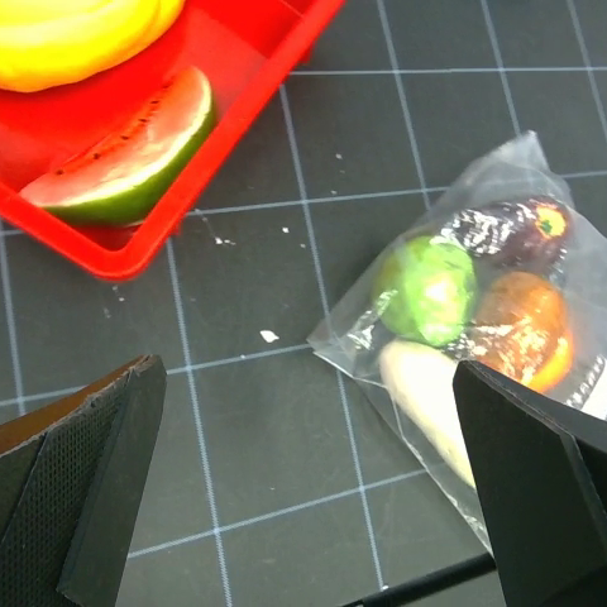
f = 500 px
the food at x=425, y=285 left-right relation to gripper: right
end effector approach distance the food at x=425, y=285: 130 mm
